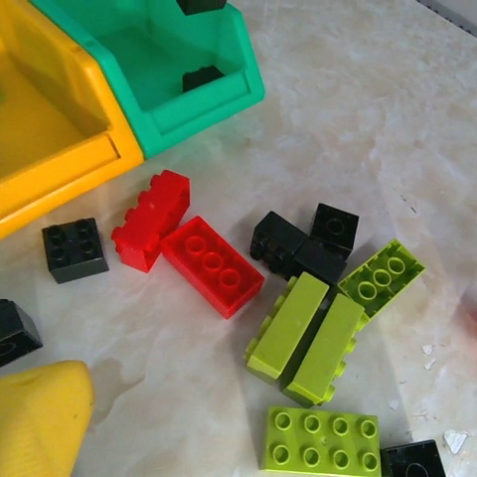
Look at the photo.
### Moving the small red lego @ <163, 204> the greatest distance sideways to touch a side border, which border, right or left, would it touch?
Right

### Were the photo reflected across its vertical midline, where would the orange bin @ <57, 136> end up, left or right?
Right

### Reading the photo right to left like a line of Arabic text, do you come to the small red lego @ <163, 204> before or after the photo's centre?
After

